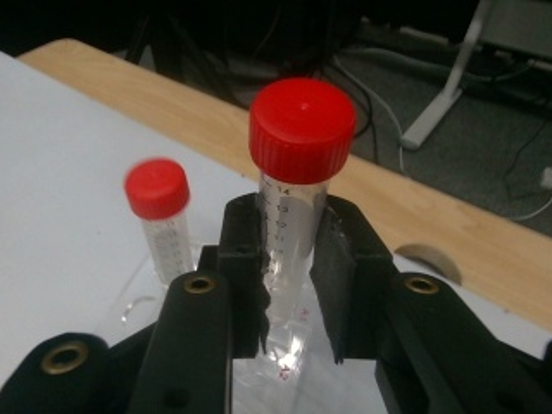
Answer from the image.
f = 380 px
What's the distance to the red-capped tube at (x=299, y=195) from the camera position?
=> About 8.0 centimeters.
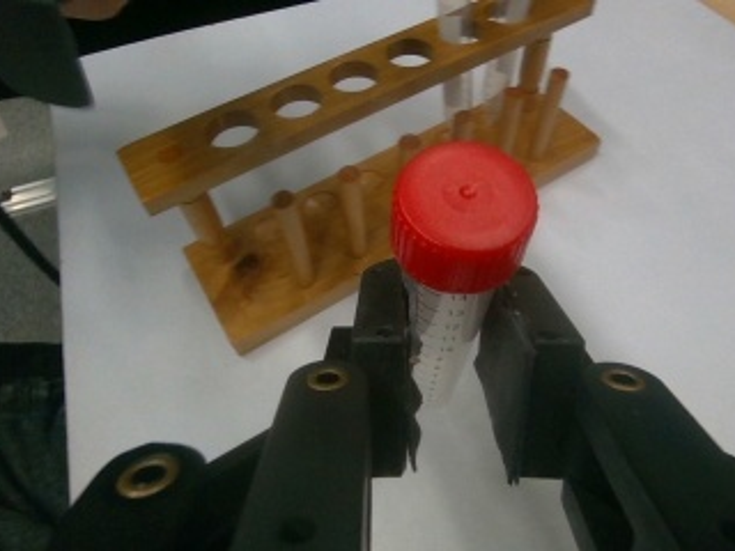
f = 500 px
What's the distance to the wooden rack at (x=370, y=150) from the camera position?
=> About 31.7 centimeters.
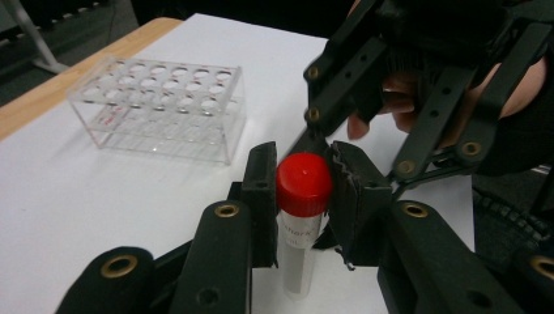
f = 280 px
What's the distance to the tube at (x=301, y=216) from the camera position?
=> About 9.2 centimeters.
